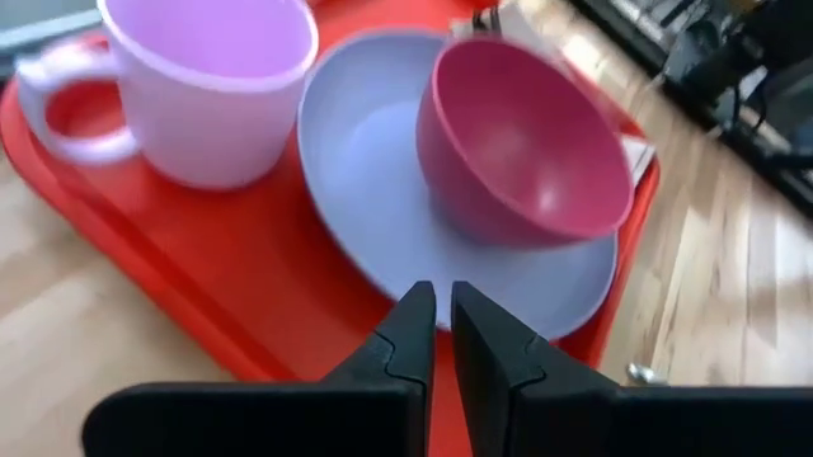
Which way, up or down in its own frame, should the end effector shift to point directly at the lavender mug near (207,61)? It's up in the gripper's frame.
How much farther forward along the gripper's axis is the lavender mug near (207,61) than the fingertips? Something like 156 mm.
